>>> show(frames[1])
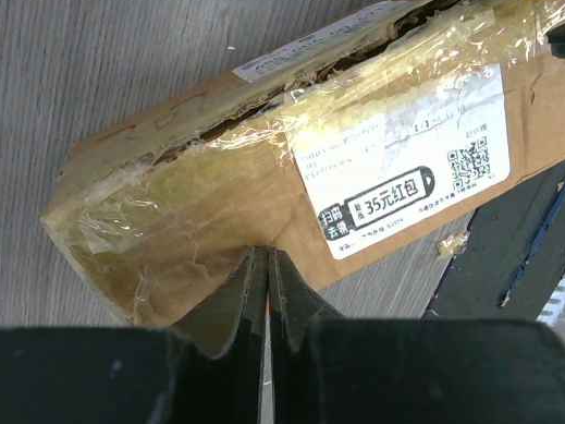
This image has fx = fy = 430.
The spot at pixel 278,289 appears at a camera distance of 102 mm.
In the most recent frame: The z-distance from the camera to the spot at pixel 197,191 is 127 mm.
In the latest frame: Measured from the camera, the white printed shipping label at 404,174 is 149 mm away.
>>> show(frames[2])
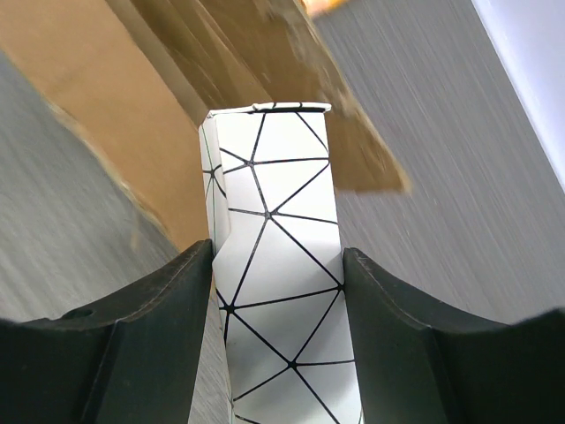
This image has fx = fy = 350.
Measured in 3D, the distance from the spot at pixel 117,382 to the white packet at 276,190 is 85 mm.
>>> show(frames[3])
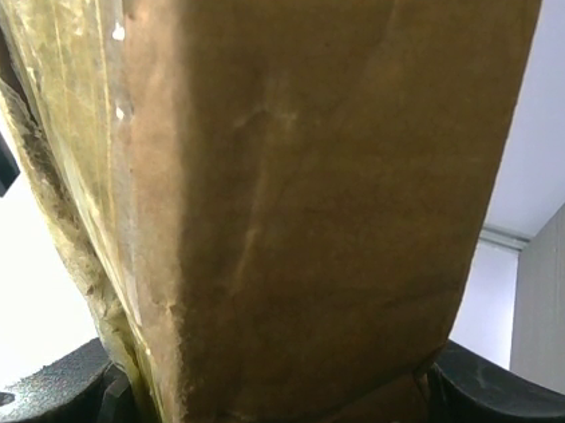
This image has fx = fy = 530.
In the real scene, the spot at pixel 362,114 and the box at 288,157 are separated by 11 mm, point to point.
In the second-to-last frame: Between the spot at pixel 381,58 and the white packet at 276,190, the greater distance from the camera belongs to the spot at pixel 381,58.
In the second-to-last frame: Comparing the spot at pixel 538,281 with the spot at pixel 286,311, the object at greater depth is the spot at pixel 538,281.
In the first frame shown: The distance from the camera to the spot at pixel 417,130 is 143 mm.
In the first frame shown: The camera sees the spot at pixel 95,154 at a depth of 144 mm.
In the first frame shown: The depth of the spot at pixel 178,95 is 180 mm.
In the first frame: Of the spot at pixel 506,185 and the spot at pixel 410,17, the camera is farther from the spot at pixel 506,185.
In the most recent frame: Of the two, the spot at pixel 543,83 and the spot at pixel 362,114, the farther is the spot at pixel 543,83.
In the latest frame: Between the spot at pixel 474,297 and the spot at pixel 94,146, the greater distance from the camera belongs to the spot at pixel 474,297.
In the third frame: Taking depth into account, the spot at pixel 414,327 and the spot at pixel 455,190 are 22 mm apart.
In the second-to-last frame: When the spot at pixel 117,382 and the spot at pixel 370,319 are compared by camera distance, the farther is the spot at pixel 370,319.
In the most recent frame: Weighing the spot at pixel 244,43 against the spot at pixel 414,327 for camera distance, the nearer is the spot at pixel 244,43.
